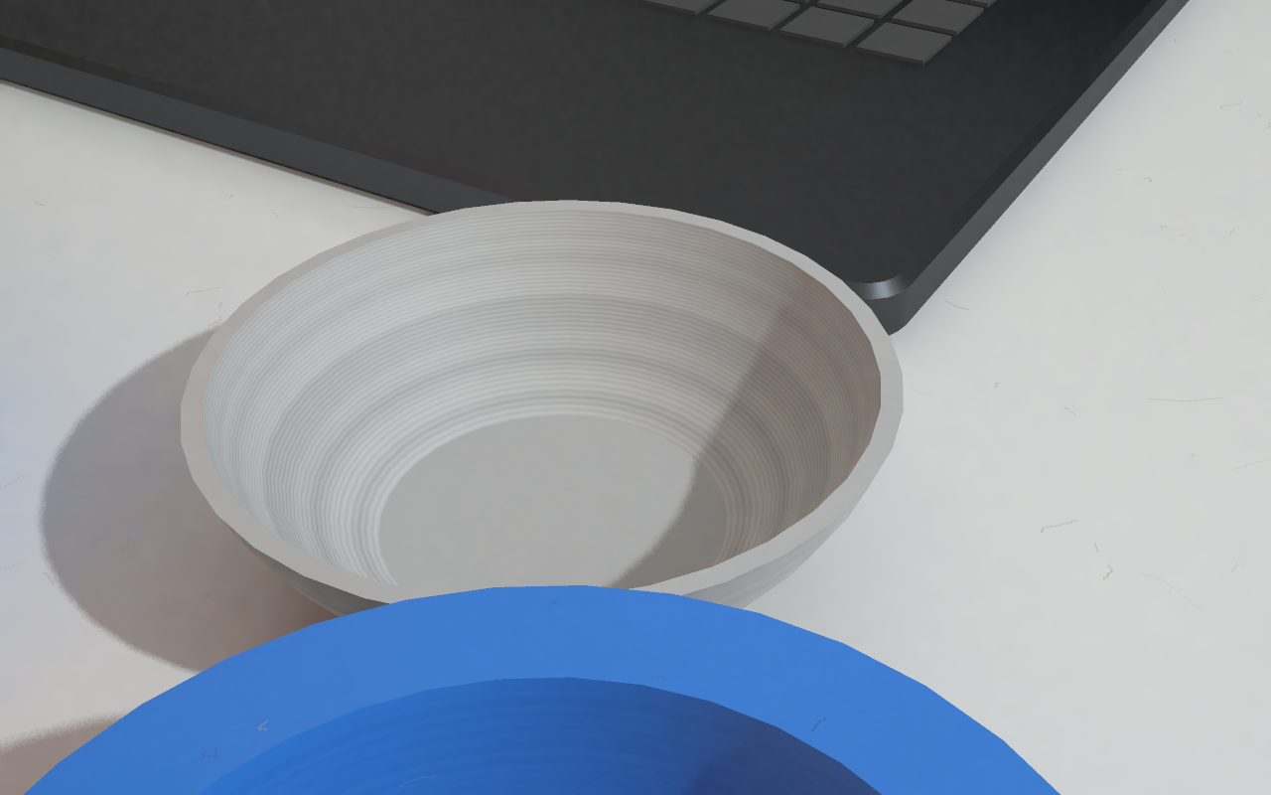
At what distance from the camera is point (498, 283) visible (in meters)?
0.26

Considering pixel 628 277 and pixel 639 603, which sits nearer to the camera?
pixel 639 603

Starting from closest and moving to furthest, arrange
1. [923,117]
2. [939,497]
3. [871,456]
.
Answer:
[871,456], [939,497], [923,117]

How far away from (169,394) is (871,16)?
18.8 centimetres

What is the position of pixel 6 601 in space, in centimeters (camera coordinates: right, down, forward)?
(-9.0, 2.9, 22.5)

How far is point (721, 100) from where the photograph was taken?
12.99 inches

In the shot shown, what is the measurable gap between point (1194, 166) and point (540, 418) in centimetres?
16.1

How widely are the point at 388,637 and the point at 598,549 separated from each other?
0.08 metres

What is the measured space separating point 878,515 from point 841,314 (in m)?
0.03

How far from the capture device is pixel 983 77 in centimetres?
33.8

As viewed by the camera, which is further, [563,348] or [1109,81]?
[1109,81]

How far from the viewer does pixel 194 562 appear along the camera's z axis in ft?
0.76

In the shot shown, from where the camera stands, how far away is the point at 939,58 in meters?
0.35

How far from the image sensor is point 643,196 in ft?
0.97

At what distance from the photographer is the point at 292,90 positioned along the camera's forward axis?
0.34 meters

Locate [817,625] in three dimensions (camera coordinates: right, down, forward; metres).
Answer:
(0.025, 0.032, 0.219)

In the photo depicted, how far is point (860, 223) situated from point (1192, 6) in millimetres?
165

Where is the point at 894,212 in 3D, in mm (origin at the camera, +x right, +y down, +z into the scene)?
(48, -34, 290)

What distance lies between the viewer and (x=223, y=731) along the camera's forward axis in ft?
0.46

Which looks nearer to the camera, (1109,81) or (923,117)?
(923,117)

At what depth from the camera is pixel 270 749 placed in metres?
0.14

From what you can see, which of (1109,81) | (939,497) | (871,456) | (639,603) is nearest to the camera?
(639,603)

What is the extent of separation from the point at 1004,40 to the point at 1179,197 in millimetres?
60
